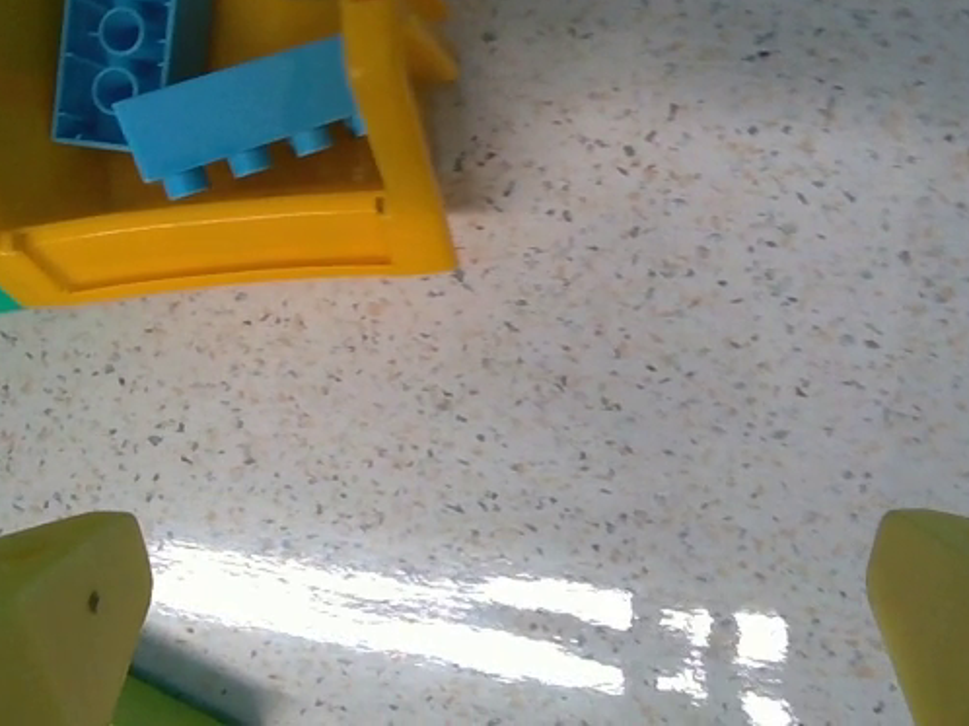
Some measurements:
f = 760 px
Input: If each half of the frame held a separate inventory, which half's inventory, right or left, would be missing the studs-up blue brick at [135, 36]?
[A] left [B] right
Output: B
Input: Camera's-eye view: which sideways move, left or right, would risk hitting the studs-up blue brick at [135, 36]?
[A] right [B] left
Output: B
